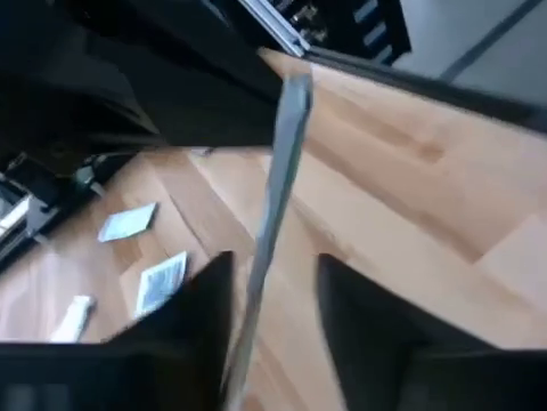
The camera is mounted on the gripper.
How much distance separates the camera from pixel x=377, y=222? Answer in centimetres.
The camera is 26.4 centimetres from pixel x=377, y=222.
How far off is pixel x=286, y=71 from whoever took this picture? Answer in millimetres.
473 millimetres, roughly.
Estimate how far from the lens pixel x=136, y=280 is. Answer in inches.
About 14.1 inches from the camera.
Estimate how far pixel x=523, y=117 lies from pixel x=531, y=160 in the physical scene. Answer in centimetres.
About 3.8 centimetres, straight-line.
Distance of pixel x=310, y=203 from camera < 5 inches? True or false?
false
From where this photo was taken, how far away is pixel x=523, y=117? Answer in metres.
Close to 0.257 metres.
